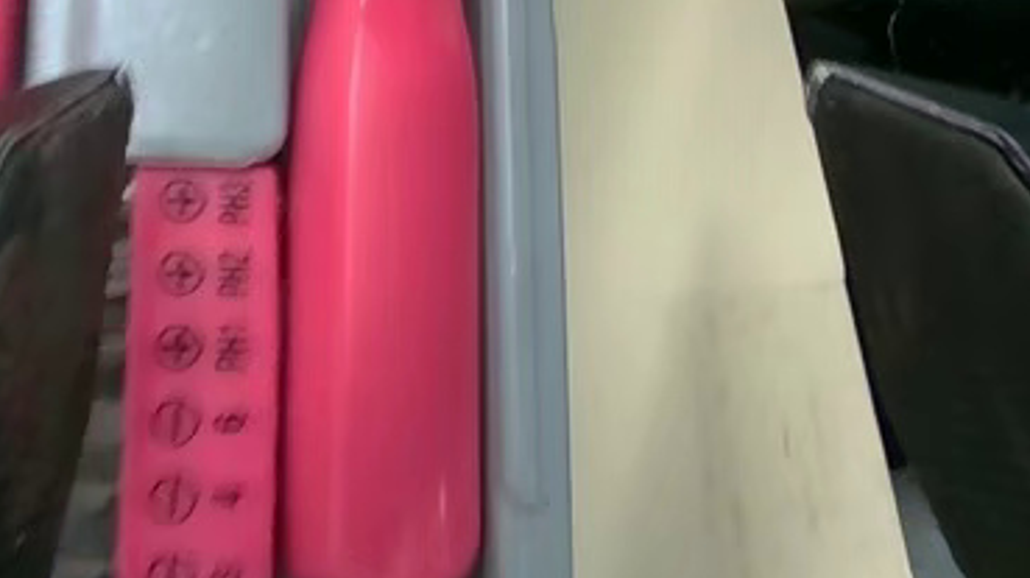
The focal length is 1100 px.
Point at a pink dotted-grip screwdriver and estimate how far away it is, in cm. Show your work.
Position in the image: (381, 216)
Endpoints: (302, 54), (470, 54)
Size in pixels = 470 - 302 = 168 px
True size ≈ 1.8 cm
Distance from the camera = focal length · true size / size in pixels = 1100 · 1.8 / 168 = 11.8 cm
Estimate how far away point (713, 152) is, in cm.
15.3
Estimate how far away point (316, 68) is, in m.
0.118
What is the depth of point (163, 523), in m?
0.103
